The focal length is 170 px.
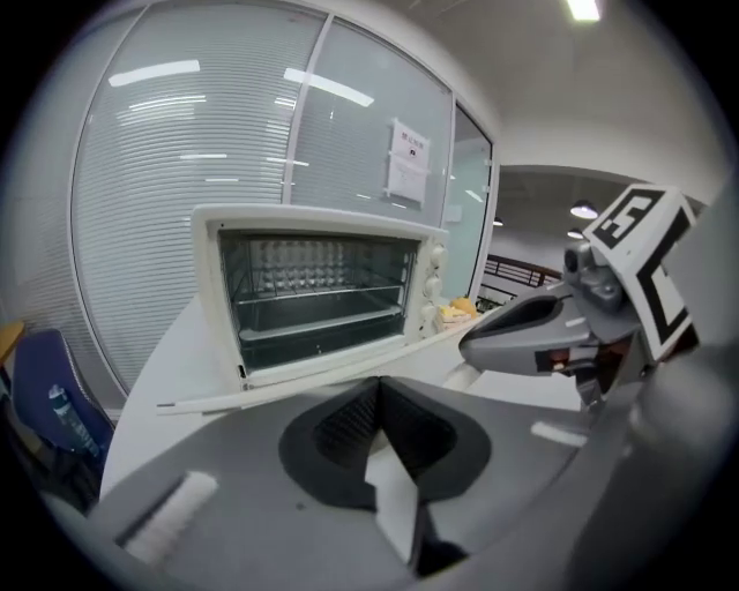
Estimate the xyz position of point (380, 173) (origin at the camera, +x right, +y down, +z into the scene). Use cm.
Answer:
(5.3, -64.9, 82.6)

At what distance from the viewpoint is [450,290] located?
204.6 centimetres

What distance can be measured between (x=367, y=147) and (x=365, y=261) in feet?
2.330

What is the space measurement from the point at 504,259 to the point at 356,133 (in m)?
2.079

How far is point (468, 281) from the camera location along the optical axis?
1869 mm

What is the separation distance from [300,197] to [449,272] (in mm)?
1878

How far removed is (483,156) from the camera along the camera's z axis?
1434 mm

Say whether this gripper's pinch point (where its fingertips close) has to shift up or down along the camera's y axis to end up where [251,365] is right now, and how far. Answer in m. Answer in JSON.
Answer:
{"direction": "down", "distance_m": 0.058}

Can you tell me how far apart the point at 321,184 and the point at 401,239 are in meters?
0.592

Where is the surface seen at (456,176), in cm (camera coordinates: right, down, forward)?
(101.6, -139.4, 169.4)

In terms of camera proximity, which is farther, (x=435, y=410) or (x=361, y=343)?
(x=361, y=343)

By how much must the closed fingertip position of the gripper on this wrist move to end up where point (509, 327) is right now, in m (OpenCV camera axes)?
(0.102, -0.027, 0.004)

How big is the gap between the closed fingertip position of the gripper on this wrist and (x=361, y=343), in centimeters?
23.7

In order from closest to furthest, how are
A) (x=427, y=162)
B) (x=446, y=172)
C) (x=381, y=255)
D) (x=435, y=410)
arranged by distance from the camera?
(x=435, y=410)
(x=381, y=255)
(x=427, y=162)
(x=446, y=172)

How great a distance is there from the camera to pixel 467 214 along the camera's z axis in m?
1.757

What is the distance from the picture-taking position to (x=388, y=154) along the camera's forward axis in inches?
31.51

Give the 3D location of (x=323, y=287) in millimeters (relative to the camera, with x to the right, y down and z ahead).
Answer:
(-134, -16, 487)

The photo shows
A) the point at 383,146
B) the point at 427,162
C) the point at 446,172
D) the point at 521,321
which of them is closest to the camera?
the point at 521,321

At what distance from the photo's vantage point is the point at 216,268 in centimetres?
15.6

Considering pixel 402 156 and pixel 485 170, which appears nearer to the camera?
pixel 402 156

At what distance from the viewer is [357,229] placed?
233mm

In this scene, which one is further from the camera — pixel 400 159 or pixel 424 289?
pixel 400 159

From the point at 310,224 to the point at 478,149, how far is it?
2360 millimetres

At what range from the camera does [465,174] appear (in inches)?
63.92

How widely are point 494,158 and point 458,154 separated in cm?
41.5

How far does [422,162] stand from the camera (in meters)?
0.922

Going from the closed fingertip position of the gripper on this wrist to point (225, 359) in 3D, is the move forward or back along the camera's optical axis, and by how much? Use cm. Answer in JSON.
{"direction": "forward", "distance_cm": 7.6}
